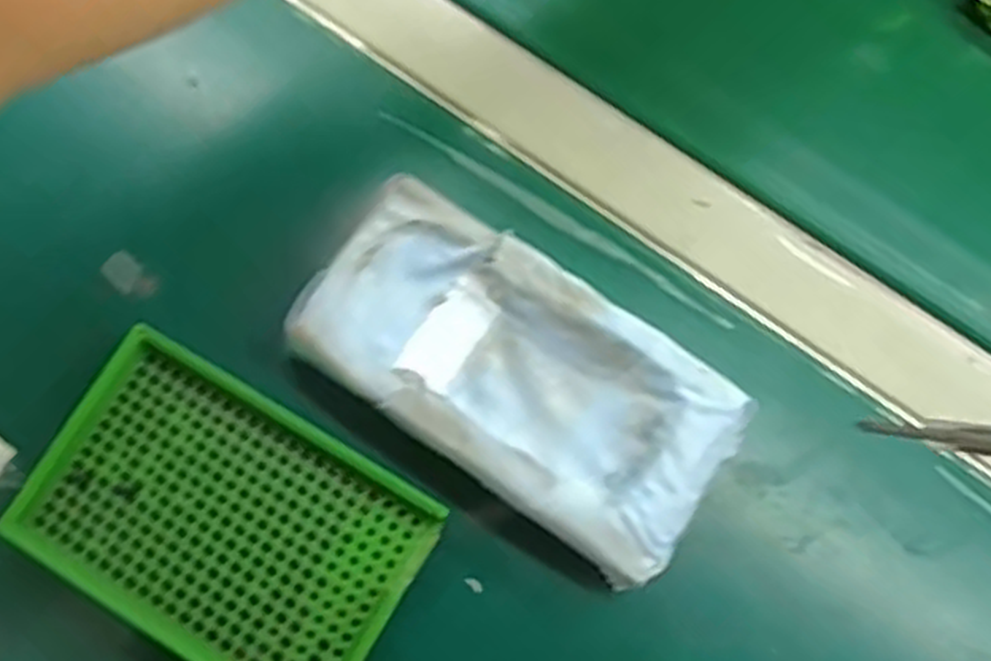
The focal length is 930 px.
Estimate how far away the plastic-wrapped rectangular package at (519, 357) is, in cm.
35.0
